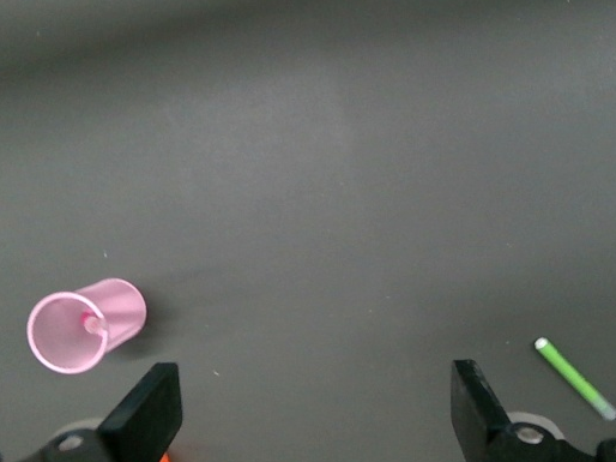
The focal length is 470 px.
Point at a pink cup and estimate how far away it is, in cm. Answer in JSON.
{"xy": [74, 327], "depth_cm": 55.5}
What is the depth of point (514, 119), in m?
0.56
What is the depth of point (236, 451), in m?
0.60
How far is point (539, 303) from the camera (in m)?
0.57
